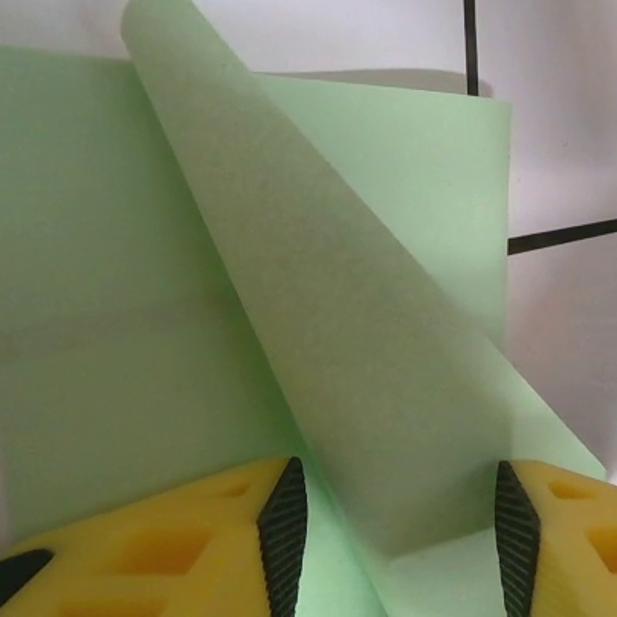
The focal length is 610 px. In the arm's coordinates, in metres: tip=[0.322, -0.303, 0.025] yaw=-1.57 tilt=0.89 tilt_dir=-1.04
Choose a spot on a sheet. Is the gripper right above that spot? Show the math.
Sheet: at (90, 326)
Where the gripper would land: (400, 486)
Offset right in the picture ~ -0.039 m
Offset up in the picture ~ 0.027 m
Picture right, in the arm's axes = (cos(yaw), sin(yaw)) = (cos(-1.57), sin(-1.57)) = (0.001, -1.000)
Picture up, in the arm's axes = (-sin(yaw), cos(yaw)) = (1.000, 0.001)
Move = offset right * picture right + offset up * picture up = -0.039 * (0.001, -1.000) + 0.027 * (1.000, 0.001) = (0.027, 0.039) m
New position = tip + move = (0.322, -0.303) + (0.027, 0.039) = (0.349, -0.264) m
Length of the move = sqrt(0.027**2 + 0.039**2) = 0.047 m
Lined up (within 0.02 m)? 0.047 >= 0.02, so no
